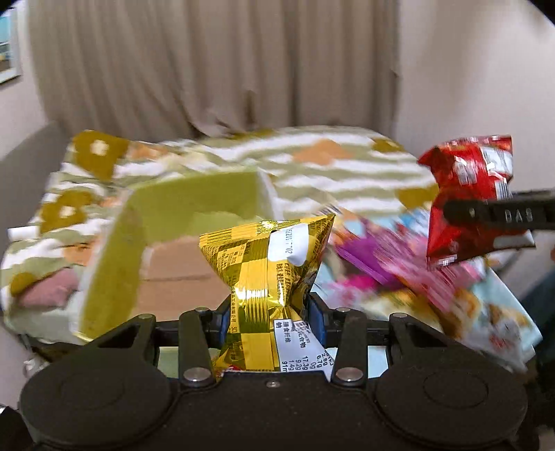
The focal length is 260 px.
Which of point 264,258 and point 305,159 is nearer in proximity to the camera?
point 264,258

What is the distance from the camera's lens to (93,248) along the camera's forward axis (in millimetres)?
678

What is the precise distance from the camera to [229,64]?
3.524 feet

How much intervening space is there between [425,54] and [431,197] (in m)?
0.759

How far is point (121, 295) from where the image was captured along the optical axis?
322mm

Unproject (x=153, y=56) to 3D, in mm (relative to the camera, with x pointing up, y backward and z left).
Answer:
(947, -981, 650)

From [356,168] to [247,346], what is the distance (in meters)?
1.004

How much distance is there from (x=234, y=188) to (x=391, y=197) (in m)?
0.623

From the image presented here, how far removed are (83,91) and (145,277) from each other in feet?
4.619

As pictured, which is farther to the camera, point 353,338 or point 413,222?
point 413,222

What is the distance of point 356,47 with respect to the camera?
106.9 cm

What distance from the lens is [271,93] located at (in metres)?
1.241

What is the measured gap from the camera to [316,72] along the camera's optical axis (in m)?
1.193

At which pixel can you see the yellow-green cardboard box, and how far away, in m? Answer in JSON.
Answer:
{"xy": [114, 257], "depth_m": 0.324}

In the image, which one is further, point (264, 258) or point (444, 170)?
point (444, 170)

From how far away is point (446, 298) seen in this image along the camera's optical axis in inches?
11.03

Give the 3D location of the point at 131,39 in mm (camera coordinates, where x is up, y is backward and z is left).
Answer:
(1036, -881, 766)

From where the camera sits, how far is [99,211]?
32.58 inches
